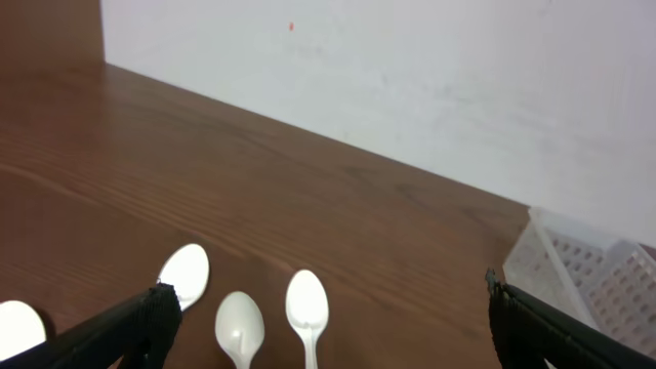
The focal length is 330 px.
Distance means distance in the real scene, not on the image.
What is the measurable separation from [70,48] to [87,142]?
277mm

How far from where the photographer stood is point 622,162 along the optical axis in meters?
0.539

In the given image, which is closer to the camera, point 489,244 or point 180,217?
point 180,217

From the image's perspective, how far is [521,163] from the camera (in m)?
0.572

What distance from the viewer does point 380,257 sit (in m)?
0.381

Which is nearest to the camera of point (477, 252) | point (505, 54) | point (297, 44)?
point (477, 252)

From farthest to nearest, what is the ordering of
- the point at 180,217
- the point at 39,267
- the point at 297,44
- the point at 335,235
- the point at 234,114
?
the point at 234,114 → the point at 297,44 → the point at 335,235 → the point at 180,217 → the point at 39,267

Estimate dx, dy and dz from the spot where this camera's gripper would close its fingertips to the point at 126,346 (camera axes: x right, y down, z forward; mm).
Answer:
(-45, 3, -21)

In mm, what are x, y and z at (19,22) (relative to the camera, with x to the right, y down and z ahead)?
(-452, -237, 481)

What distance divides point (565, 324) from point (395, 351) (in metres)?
0.244

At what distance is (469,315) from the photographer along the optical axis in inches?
13.52

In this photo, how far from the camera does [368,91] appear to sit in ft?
1.842

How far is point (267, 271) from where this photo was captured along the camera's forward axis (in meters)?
0.317

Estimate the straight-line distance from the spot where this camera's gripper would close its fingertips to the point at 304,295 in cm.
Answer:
20.7

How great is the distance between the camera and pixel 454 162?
59.3 centimetres

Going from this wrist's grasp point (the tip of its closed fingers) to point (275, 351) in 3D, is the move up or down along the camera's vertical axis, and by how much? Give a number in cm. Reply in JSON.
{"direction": "down", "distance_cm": 9.3}

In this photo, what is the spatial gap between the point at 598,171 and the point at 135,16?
837 millimetres

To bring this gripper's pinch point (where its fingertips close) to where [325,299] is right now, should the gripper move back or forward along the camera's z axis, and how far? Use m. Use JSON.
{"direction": "forward", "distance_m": 0.198}

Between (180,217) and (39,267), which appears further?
(180,217)

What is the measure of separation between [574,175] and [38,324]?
2.324 ft

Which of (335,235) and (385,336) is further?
(335,235)

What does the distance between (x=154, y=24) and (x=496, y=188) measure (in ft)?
2.218

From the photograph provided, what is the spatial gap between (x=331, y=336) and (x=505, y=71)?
0.461 meters

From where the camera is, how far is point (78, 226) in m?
0.298

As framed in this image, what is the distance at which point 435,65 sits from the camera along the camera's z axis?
52.0 centimetres

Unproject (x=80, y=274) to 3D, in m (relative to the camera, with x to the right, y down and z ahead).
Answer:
(-0.198, 0.070, 0.260)

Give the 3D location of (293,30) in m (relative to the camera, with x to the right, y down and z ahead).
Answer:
(-0.061, -0.252, 0.539)
